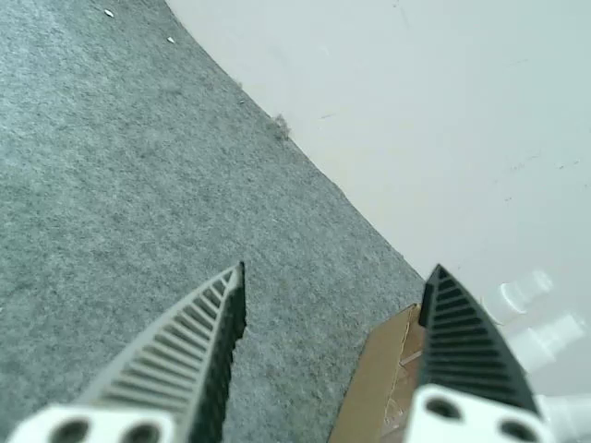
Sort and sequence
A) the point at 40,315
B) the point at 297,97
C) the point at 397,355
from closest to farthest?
1. the point at 40,315
2. the point at 397,355
3. the point at 297,97

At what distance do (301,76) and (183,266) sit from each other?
0.940ft

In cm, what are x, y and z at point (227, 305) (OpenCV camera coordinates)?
(-1.7, 2.1, 10.7)

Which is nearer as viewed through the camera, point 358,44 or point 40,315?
point 40,315

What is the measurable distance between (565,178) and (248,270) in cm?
31.8

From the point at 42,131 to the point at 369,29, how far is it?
31.4 cm

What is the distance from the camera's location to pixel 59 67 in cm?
31.8

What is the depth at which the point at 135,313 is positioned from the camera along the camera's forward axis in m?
0.227

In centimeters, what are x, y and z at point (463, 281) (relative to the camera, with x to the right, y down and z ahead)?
(19.1, 6.6, 47.6)

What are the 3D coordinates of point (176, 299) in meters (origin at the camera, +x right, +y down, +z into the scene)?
(-0.071, 0.046, 0.250)

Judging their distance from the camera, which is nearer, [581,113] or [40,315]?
[40,315]

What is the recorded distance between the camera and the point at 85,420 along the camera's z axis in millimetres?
66

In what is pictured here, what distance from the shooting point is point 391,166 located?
1.516 feet

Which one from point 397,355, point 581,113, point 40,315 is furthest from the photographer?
point 581,113

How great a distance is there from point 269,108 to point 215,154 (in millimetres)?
146

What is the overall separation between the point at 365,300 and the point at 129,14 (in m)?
0.382

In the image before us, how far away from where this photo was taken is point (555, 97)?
38.1 centimetres

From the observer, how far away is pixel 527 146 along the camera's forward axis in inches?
15.88

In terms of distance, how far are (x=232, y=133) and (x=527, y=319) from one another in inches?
14.92

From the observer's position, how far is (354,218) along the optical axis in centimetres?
47.0

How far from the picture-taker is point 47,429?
63mm

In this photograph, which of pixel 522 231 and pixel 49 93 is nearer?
pixel 49 93

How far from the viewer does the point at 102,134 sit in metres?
0.302
